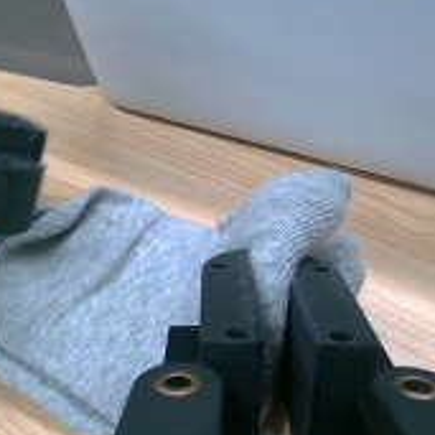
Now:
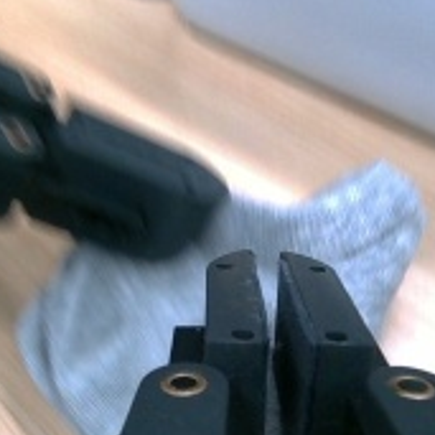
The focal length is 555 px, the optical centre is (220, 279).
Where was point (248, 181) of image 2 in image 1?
[163, 212]
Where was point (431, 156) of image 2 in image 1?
[307, 172]
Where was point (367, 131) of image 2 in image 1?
[258, 161]
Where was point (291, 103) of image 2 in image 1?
[198, 150]
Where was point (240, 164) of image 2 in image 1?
[157, 200]
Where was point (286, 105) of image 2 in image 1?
[194, 152]
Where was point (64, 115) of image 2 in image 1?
moved
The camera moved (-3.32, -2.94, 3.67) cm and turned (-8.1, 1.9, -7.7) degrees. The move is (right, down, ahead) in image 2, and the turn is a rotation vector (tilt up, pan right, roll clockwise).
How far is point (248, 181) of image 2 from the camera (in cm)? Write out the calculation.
Same point in image 1: (163, 212)
Lens distortion: small
Corrected for the turn = (163, 212) rotated by (8.1, -1.9, 7.7) degrees = (158, 122)
Parallax in x = 158 − 248 = -90 px
Pixels from centre = 158 − 220 = -62 px
Depth = (focal length × move right − pixels from centre × move ahead) / parallax = (555 × (-3.32) − (-62) × 3.67) / (-90) = (-1842.6 − (-227.54)) / (-90) = -1615.06 / (-90) = 17.9 cm
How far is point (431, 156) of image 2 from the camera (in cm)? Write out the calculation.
Same point in image 1: (307, 172)
Lens distortion: small
Corrected for the turn = (307, 172) rotated by (8.1, -1.9, 7.7) degrees = (310, 101)
Parallax in x = 310 − 431 = -121 px
Pixels from centre = 310 − 220 = 90 px
Depth = (focal length × move right − pixels from centre × move ahead) / parallax = (555 × (-3.32) − 90 × 3.67) / (-121) = (-1842.6 − 330.3) / (-121) = -2172.9 / (-121) = 18.0 cm
